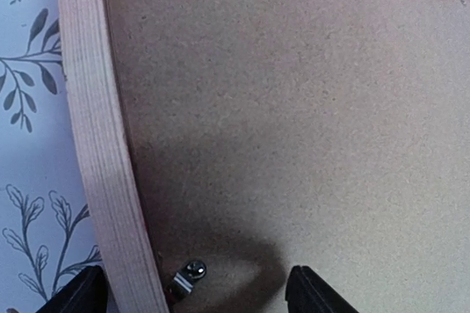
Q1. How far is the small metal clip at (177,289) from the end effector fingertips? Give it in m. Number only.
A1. 0.010

